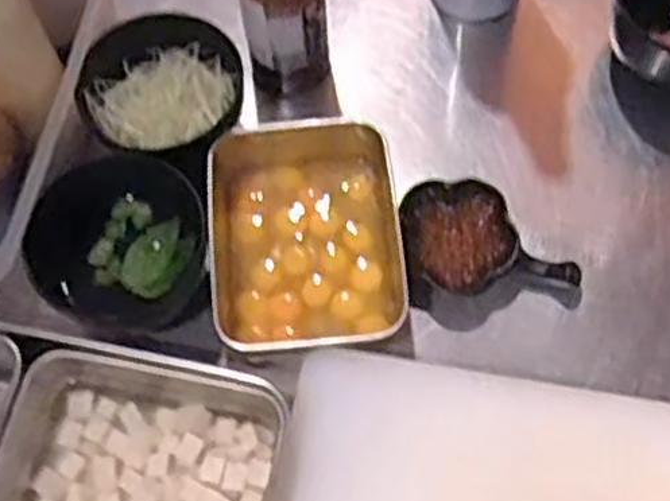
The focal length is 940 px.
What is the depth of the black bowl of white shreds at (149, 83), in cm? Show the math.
Opposite edges: (76, 87), (243, 87)
Actual size ≈ 10.4 cm
Size in pixels = 243 - 76 = 167 px
Depth = focal length * actual size / size in pixels = 940 * 10.4 / 167 = 58.5 cm
